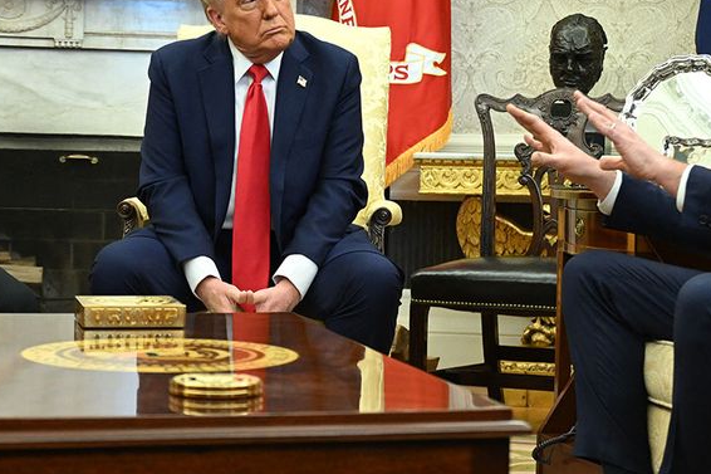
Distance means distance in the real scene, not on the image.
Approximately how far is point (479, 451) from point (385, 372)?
0.35m

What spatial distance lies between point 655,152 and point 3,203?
3.12 m

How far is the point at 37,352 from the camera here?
2277 millimetres

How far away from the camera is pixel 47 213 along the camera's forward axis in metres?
5.47

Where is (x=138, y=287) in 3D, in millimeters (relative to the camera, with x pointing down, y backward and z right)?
(120, -3562, -518)

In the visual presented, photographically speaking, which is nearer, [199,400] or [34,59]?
[199,400]

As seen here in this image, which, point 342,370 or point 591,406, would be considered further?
point 591,406

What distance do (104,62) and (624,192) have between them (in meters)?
3.03

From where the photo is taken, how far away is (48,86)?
5612 millimetres

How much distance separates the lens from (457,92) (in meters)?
6.10

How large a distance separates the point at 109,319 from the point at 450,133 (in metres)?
3.63

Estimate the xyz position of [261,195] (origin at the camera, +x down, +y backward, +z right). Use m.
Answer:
(-0.10, -3.70, -0.23)

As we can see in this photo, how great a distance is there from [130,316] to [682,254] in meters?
1.42

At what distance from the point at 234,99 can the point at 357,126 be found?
0.33 metres

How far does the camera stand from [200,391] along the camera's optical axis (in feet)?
6.09

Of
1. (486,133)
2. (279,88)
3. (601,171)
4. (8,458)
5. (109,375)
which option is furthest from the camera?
(486,133)

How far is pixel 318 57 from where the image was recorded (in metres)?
3.80

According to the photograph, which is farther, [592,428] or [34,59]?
[34,59]

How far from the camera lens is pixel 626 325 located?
10.3 feet

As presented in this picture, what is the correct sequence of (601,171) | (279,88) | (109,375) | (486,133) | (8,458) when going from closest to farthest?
(8,458)
(109,375)
(601,171)
(279,88)
(486,133)

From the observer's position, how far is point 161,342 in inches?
94.2

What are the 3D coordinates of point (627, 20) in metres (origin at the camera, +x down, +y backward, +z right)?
(-0.88, -6.05, 1.10)

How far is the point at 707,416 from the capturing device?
9.18 feet
